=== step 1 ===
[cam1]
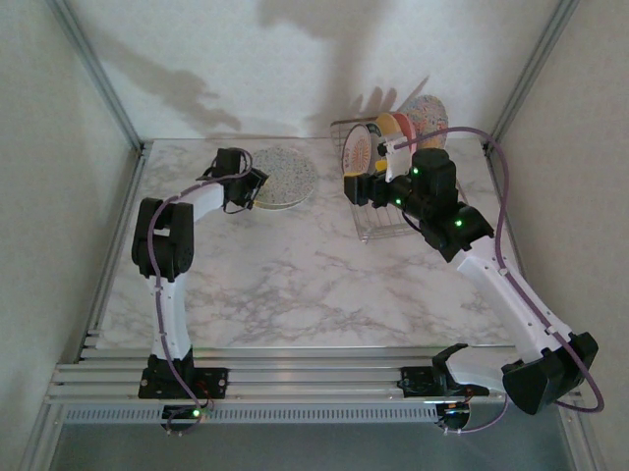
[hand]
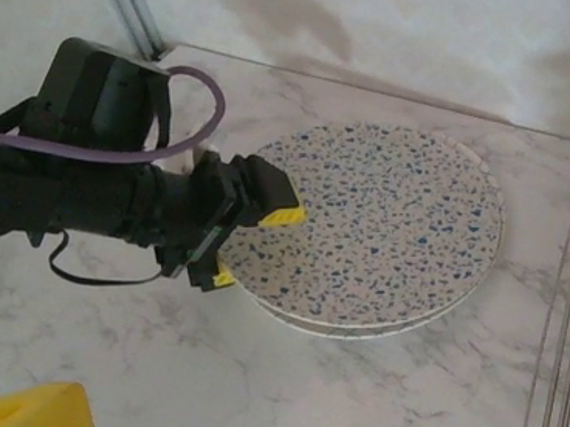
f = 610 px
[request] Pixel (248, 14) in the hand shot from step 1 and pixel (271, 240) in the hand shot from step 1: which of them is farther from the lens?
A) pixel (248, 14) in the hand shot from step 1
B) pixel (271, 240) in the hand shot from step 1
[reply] A) pixel (248, 14) in the hand shot from step 1
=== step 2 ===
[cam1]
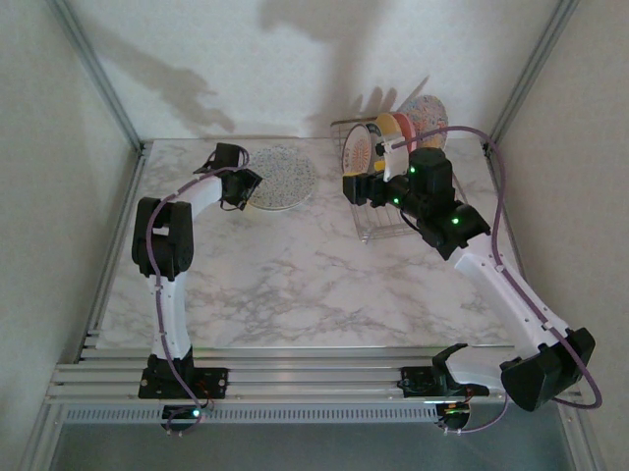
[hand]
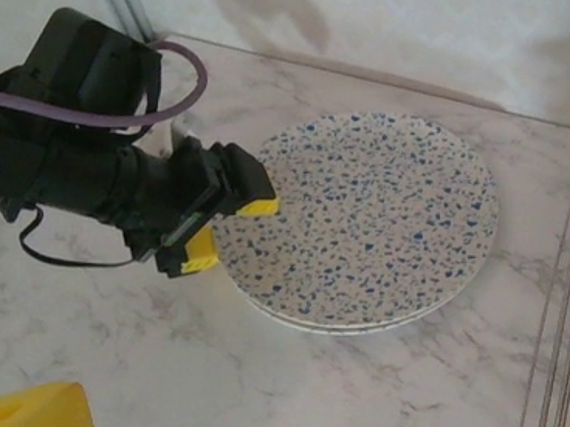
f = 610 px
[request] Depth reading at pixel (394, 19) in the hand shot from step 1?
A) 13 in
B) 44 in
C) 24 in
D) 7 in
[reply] C) 24 in
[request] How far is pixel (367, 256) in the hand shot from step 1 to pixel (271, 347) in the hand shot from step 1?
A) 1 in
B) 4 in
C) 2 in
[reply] B) 4 in
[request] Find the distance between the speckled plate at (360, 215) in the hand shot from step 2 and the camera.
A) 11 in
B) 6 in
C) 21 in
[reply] C) 21 in
